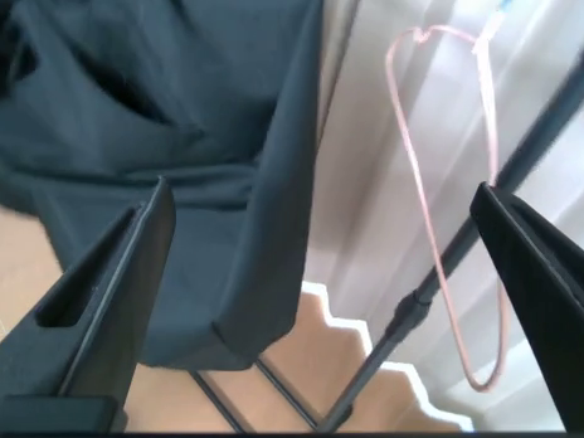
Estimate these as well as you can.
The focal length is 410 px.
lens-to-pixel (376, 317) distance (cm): 132
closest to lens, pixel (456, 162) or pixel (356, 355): pixel (456, 162)
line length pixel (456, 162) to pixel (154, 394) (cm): 102
